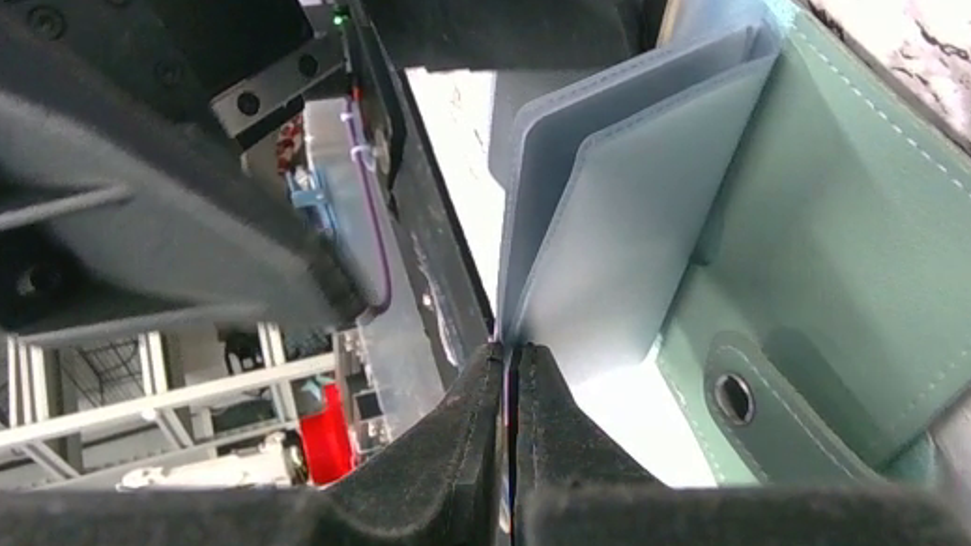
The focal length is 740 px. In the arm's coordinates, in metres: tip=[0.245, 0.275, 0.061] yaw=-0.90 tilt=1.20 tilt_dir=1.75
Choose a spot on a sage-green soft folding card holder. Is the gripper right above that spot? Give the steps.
Sage-green soft folding card holder: pixel (869, 272)
Spot straight below the gripper: (712, 313)
Offset right in the picture ≈ 0.042 m
Offset up in the picture ≈ 0.027 m
Picture right, in the arm's axes = (cos(yaw), sin(yaw)) = (cos(-0.90), sin(-0.90)) = (0.622, -0.783)
Picture up, in the arm's axes = (-sin(yaw), cos(yaw)) = (0.783, 0.622)
Move = offset right × picture right + offset up × picture up = 0.042 × (0.622, -0.783) + 0.027 × (0.783, 0.622) = (0.047, -0.016) m
New position = tip + move = (0.245, 0.275) + (0.047, -0.016) = (0.292, 0.259) m
Length of the move = √(0.047² + (-0.016)²) = 0.050 m
Lined up (within 0.02 m)? 0.050 ≥ 0.02, so no
